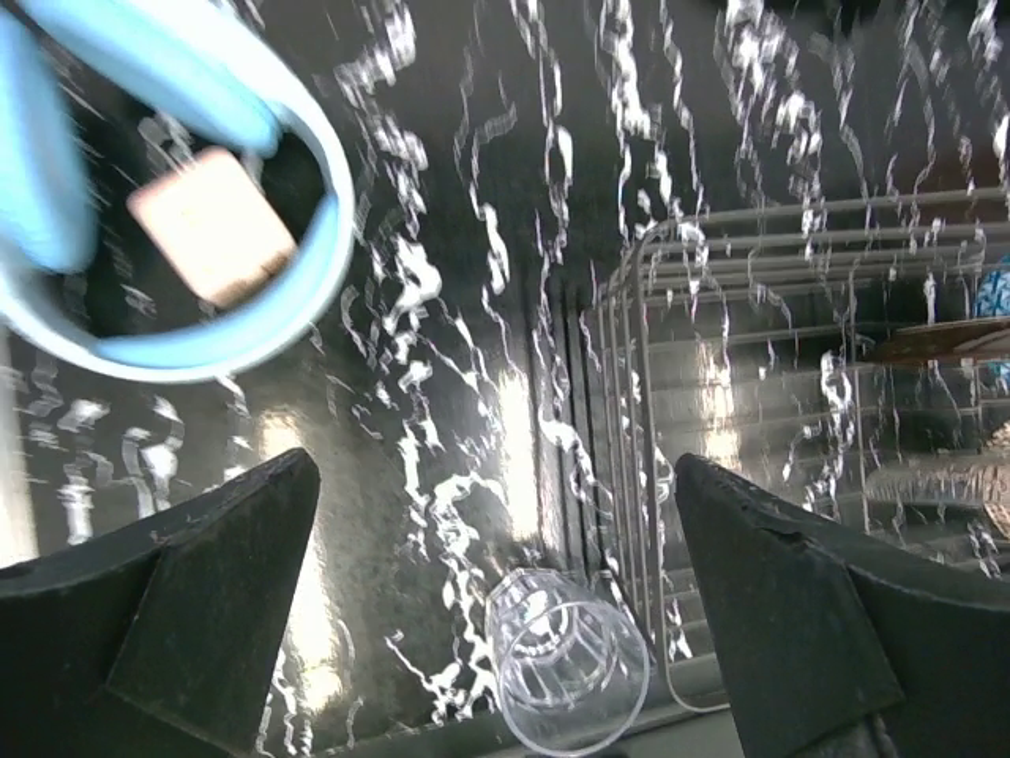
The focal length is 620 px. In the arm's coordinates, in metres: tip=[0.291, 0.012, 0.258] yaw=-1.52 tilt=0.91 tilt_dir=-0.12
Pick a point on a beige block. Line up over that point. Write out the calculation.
Beige block: pixel (215, 220)
Spot straight below the gripper: (418, 422)
Offset right in the image ~ -0.108 m
Offset up in the image ~ 0.104 m
Image right, in the arm's axes = (cos(yaw), sin(yaw)) = (cos(-1.52), sin(-1.52)) = (0.051, -0.999)
Image up, in the arm's axes = (-sin(yaw), cos(yaw)) = (0.999, 0.051)
Move = offset right * image right + offset up * image up = -0.108 * (0.051, -0.999) + 0.104 * (0.999, 0.051) = (0.098, 0.113) m
Goal = tip + move = (0.291, 0.012) + (0.098, 0.113) = (0.389, 0.125) m
Length of the move = sqrt(0.098**2 + 0.113**2) = 0.150 m
Already lined up (within 0.02 m)? 0.150 >= 0.02, so no
